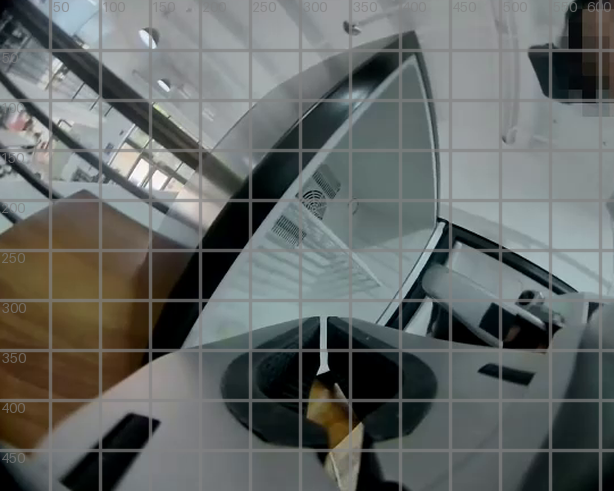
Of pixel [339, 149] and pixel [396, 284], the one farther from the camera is pixel [396, 284].
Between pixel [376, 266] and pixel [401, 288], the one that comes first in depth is pixel [401, 288].
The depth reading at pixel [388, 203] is 43.9cm.
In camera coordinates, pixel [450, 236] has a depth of 36.2cm.
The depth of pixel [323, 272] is 55.0cm.
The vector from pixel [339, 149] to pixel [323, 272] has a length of 36.7cm.
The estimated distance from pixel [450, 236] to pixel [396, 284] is 19.6cm.
